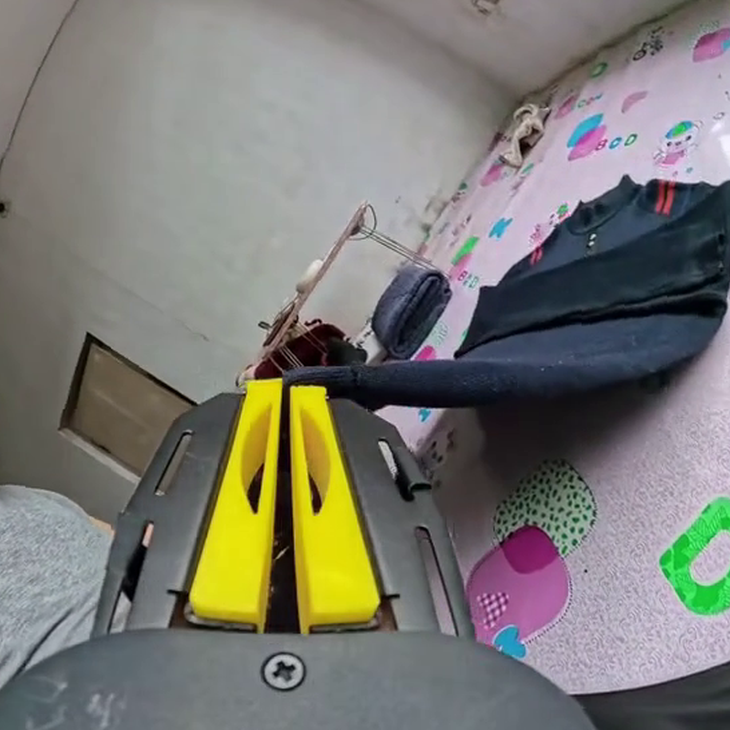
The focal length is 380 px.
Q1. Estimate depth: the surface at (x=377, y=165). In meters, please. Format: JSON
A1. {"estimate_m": 2.39}

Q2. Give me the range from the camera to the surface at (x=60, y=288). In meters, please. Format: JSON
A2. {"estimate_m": 2.46}

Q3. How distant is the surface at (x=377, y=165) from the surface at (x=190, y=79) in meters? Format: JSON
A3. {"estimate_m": 1.47}

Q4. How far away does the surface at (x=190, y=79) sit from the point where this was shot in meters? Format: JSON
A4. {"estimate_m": 2.05}

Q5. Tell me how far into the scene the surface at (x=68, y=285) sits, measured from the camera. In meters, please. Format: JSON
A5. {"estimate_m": 2.46}

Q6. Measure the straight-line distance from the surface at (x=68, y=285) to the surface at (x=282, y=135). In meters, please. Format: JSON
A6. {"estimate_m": 2.13}

